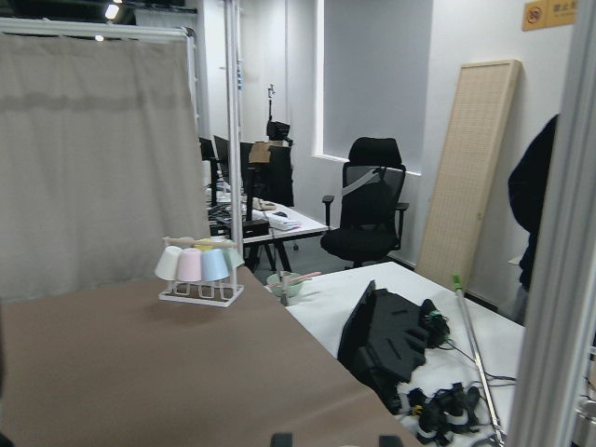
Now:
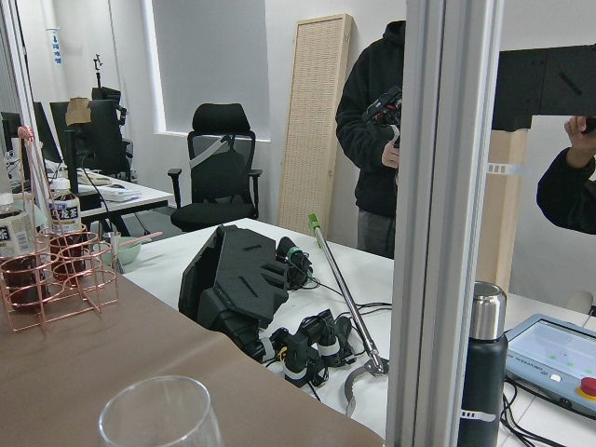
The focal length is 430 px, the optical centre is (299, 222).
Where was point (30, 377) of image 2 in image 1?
[238, 393]
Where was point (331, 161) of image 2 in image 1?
[481, 204]
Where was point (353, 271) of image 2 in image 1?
[489, 337]
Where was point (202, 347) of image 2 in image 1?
[356, 397]
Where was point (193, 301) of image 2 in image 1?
[349, 353]
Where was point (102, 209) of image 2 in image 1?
[269, 236]
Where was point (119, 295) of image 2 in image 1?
[292, 334]
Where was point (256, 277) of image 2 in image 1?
[400, 340]
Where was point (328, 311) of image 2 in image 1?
[459, 385]
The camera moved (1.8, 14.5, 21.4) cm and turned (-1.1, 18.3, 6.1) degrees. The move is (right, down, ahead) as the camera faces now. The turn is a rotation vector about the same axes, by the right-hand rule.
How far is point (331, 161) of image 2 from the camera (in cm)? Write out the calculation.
Same point in image 1: (481, 204)
Lens distortion: small
Without the rotation = (481, 204) rotated by (1.1, -18.3, -6.1) degrees = (331, 187)
Parallax in y = 187 - 161 = 26 px
Pixels from centre = 187 - 222 = -35 px
Depth = (focal length * move down - pixels from centre * move ahead) / parallax = (430 * 14.5 - (-35) * 21.4) / 26 = (6235 - (-749)) / 26 = 6984 / 26 = 268.6 cm
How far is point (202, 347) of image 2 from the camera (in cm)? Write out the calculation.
Same point in image 1: (356, 397)
Lens distortion: small
Without the rotation = (356, 397) rotated by (1.1, -18.3, -6.1) degrees = (236, 388)
Parallax in y = 388 - 347 = 41 px
Pixels from centre = 388 - 222 = 166 px
Depth = (focal length * move down - pixels from centre * move ahead) / parallax = (430 * 14.5 - 166 * 21.4) / 41 = (6235 - 3552.4) / 41 = 2682.6 / 41 = 65.4 cm
